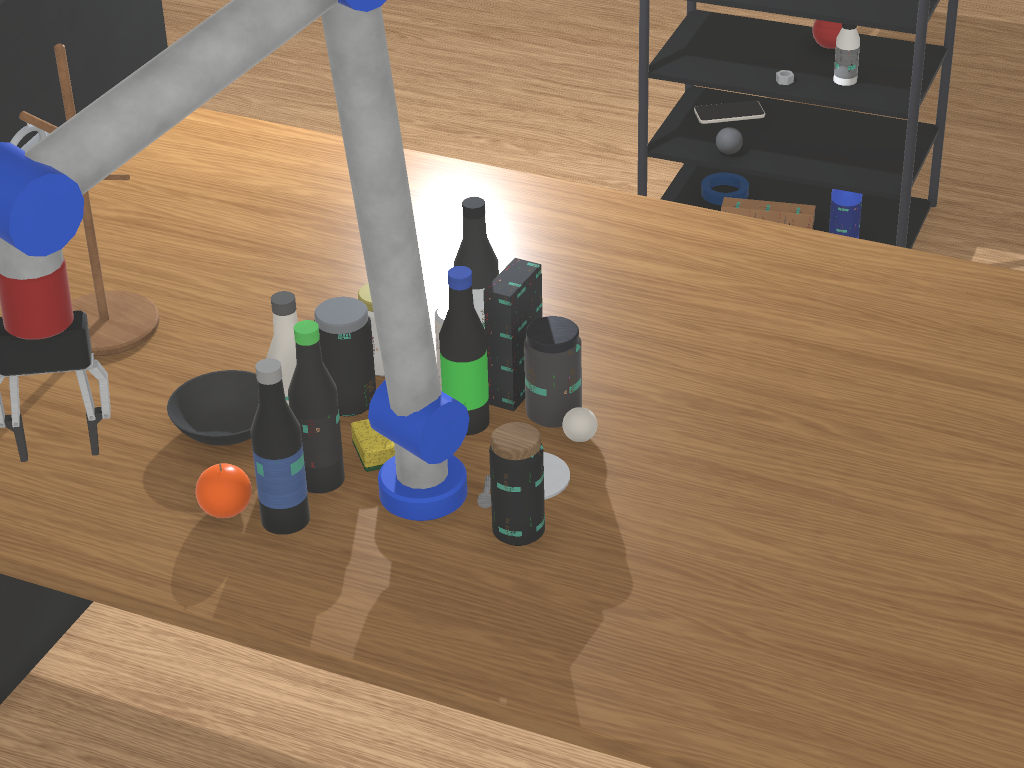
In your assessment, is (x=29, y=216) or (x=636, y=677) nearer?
(x=29, y=216)

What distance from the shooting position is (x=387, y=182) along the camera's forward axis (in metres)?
2.296

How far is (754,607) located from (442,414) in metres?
0.433

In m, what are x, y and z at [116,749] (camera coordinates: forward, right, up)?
(3.326, -0.627, -0.579)

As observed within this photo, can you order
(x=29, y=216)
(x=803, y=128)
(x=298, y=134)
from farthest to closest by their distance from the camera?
1. (x=803, y=128)
2. (x=298, y=134)
3. (x=29, y=216)

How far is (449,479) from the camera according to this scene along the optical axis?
2587mm

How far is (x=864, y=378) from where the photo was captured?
279.9cm

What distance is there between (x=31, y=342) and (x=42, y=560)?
55.4 centimetres

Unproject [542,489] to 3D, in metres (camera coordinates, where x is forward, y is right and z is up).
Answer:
(2.502, 0.036, -0.126)

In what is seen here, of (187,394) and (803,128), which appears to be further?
(803,128)

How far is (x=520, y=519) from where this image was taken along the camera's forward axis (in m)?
2.502

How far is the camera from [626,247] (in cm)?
308.4

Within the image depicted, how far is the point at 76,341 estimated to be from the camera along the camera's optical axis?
2.058 m

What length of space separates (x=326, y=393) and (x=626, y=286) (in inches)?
24.08

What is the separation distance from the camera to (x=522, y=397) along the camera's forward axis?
9.091ft

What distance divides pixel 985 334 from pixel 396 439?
0.871m

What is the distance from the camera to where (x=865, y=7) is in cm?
414.5
